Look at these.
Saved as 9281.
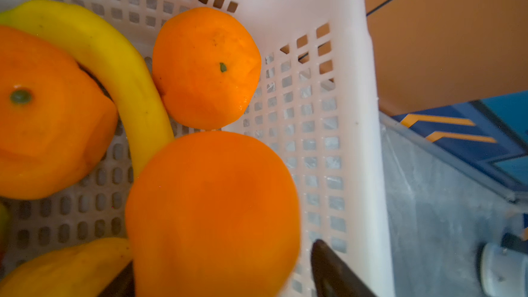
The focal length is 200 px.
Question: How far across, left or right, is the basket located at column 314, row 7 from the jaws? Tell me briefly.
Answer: Best guess: 47 mm right.

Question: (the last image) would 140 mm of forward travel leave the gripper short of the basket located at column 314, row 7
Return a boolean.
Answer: false

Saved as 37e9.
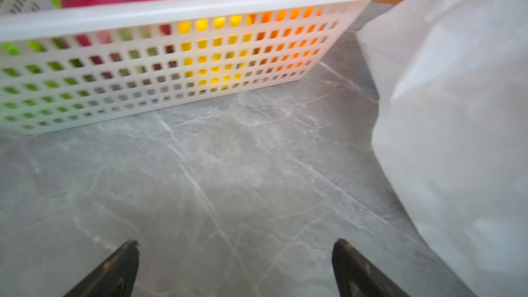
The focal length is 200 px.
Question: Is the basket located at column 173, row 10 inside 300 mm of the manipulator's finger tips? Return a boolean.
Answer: true

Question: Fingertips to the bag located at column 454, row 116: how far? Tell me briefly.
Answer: 126 mm, roughly.

